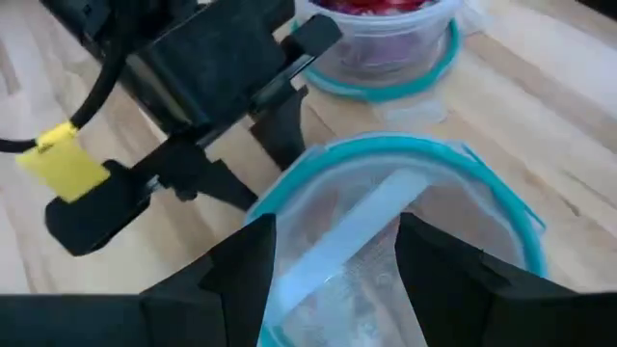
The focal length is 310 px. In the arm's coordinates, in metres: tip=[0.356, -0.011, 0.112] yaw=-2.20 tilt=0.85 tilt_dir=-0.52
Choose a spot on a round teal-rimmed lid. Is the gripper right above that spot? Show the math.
Round teal-rimmed lid: pixel (369, 94)
Where the gripper would land: (342, 282)
Gap right in the picture ~ 0.031 m
Gap up in the picture ~ 0.153 m
Picture right, in the arm's axes = (cos(yaw), sin(yaw)) = (cos(-2.20), sin(-2.20)) = (-0.589, -0.808)
Picture up, in the arm's axes = (-sin(yaw), cos(yaw)) = (0.808, -0.589)
Move = gap right * picture right + gap up * picture up = 0.031 * (-0.589, -0.808) + 0.153 * (0.808, -0.589) = (0.105, -0.115) m
Target = tip + move = (0.356, -0.011) + (0.105, -0.115) = (0.461, -0.126) m
Length of the move = sqrt(0.105**2 + (-0.115)**2) = 0.156 m
Lined up (within 0.02 m)? 0.156 >= 0.02, so no
